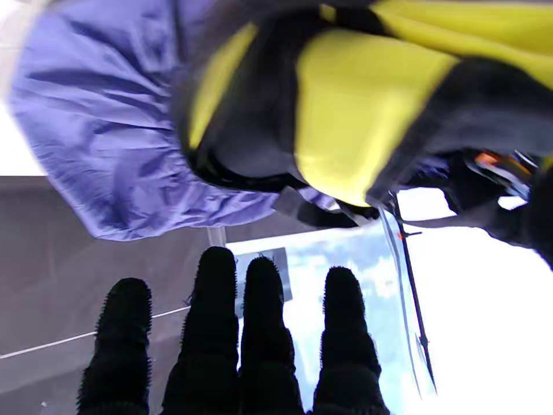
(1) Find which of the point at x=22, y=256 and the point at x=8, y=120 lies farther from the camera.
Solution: the point at x=22, y=256
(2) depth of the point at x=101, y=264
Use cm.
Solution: ~47.2cm
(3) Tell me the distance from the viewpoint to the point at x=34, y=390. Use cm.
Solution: ~40.4cm
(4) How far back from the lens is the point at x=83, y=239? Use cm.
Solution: ~46.6cm
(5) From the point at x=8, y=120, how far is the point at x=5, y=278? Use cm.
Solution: ~25.3cm
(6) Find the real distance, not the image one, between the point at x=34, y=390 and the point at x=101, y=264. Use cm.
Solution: ~17.0cm
